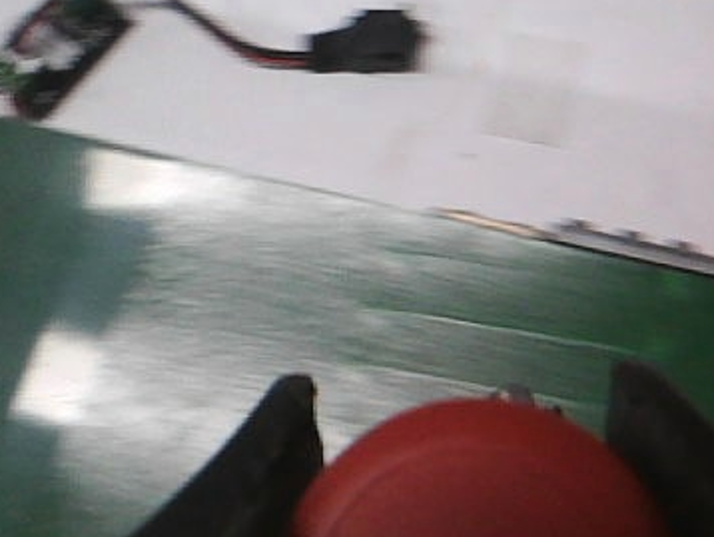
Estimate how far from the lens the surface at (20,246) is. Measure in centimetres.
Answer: 27.9 cm.
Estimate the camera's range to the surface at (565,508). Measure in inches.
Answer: 3.4 in or so.
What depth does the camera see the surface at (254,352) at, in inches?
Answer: Its depth is about 10.2 in.
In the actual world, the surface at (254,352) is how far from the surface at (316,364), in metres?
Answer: Best guess: 0.017 m.
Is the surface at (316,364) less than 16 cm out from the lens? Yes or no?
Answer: no
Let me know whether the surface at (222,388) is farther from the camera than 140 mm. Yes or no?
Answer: yes
